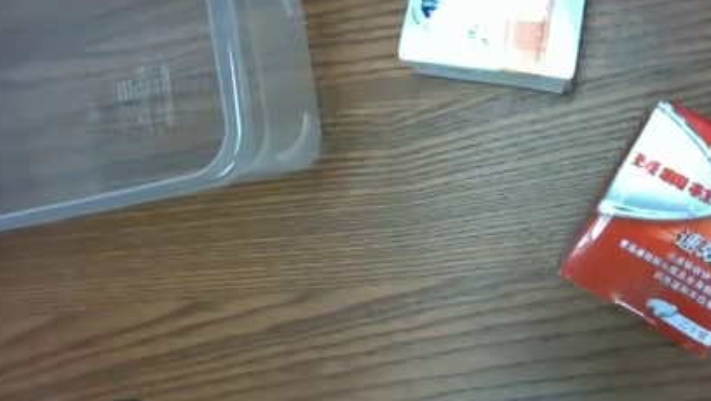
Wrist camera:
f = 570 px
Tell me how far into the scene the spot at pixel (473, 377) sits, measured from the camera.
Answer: Around 288 mm
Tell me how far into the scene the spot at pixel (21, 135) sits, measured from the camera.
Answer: Around 394 mm
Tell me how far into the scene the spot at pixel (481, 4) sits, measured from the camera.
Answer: Around 245 mm
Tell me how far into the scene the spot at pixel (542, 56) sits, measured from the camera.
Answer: Around 239 mm
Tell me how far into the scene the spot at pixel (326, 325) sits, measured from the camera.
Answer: Around 318 mm
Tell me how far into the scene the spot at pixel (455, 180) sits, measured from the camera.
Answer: Around 289 mm
